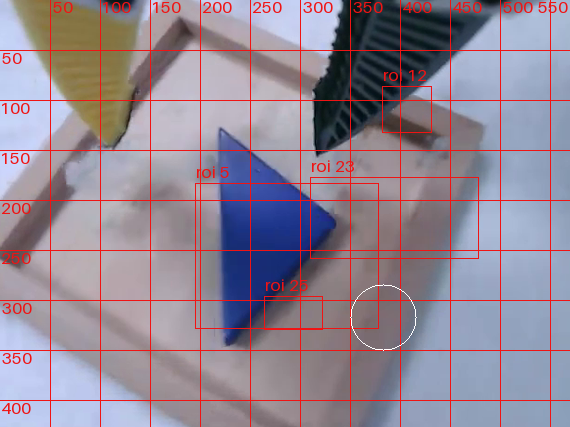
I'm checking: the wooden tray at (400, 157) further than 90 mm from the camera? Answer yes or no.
Yes
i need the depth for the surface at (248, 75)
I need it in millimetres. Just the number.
156
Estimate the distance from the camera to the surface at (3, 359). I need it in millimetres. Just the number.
129
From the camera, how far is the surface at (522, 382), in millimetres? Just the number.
120
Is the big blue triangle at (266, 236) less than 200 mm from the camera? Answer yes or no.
Yes
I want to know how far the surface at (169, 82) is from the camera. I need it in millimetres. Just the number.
156
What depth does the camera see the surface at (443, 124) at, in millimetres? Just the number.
147
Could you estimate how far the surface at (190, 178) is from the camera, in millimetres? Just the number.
145
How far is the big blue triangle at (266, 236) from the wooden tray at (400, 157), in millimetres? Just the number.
54
